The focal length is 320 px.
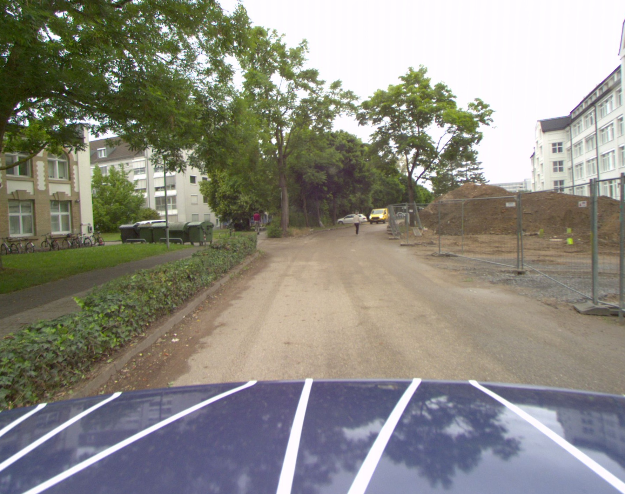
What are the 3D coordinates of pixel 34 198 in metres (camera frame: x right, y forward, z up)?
(-17.38, 19.62, 3.06)

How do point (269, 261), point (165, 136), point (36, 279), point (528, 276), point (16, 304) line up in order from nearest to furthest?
point (165, 136), point (16, 304), point (528, 276), point (36, 279), point (269, 261)

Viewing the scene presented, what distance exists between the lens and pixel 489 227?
59.9 feet

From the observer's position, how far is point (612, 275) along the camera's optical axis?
8062mm

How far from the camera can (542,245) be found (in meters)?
13.7

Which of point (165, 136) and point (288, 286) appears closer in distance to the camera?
point (165, 136)

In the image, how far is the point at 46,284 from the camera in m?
7.98

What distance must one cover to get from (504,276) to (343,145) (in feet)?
84.6

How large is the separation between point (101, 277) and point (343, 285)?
6.64 meters

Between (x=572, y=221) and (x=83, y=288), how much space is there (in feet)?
67.5

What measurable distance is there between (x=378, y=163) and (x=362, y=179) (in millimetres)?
12336

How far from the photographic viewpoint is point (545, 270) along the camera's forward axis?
29.9ft

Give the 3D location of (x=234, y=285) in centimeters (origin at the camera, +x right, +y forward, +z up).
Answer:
(-197, 811, -93)

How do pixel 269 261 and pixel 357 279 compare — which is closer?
pixel 357 279

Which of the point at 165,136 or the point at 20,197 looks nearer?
the point at 165,136

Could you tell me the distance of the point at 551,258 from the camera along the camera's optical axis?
35.1ft

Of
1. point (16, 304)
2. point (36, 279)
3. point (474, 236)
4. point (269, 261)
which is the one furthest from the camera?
point (474, 236)

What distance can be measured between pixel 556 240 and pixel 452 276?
9699 mm

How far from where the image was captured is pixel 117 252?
15.1 meters

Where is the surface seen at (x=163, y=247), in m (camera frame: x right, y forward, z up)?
(-8.20, 17.53, -0.01)

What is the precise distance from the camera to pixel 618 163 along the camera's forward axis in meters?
43.3

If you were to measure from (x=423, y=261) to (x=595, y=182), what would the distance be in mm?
60227

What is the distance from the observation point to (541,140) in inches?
2742
